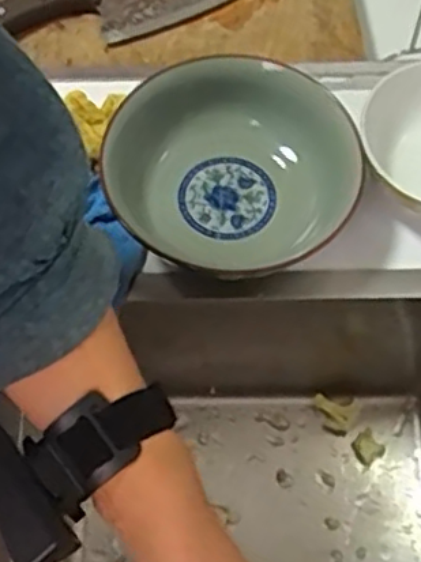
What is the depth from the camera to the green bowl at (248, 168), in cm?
51.2
